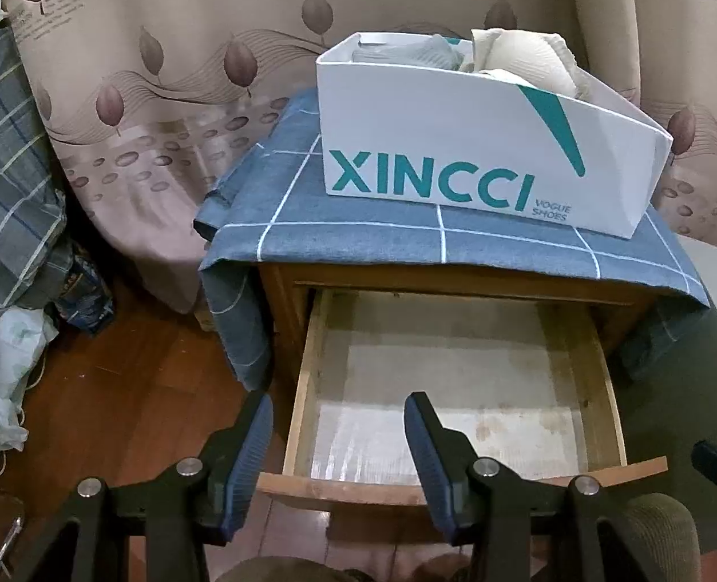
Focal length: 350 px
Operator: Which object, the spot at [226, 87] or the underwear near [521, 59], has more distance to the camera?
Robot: spot at [226, 87]
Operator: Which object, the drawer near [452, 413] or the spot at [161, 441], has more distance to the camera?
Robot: spot at [161, 441]
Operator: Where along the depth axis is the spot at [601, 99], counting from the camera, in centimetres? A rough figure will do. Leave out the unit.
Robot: 28
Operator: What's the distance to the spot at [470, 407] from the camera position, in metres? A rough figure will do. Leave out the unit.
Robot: 0.39
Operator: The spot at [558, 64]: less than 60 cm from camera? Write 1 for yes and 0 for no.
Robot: 1
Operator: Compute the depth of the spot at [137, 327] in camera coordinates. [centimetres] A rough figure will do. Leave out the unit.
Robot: 78
